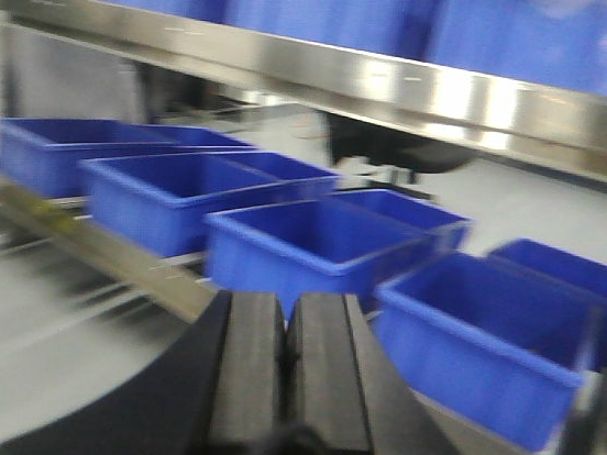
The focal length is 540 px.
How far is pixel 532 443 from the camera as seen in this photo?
0.900 metres

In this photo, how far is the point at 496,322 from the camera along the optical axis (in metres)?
1.343

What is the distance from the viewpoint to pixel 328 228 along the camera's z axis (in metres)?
1.553

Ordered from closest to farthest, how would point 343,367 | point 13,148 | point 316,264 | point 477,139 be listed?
point 343,367 < point 477,139 < point 316,264 < point 13,148

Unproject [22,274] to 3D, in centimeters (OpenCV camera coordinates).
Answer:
(-100.8, 16.8, 191.5)

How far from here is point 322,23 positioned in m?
0.955

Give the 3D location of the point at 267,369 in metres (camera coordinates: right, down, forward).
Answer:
(-0.006, 0.025, 0.095)

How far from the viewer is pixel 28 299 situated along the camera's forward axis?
1.770 m

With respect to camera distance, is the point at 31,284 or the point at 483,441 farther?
the point at 31,284

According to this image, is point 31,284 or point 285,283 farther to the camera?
point 31,284

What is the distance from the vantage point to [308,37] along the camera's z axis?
972mm

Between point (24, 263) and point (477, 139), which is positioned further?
point (24, 263)

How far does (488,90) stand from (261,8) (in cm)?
47.2

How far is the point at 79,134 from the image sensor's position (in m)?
1.855

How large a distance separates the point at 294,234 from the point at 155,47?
600mm

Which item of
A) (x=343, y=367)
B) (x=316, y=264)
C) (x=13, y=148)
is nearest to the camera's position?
(x=343, y=367)

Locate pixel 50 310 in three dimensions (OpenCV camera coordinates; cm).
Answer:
(-81.7, 26.8, 172.8)

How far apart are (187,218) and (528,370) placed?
779 mm

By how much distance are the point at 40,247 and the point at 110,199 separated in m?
0.907

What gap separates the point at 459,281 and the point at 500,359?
0.488 m

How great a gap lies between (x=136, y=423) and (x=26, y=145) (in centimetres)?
170.9

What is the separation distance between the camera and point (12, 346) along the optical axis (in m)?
1.556

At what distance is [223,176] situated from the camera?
1746 millimetres
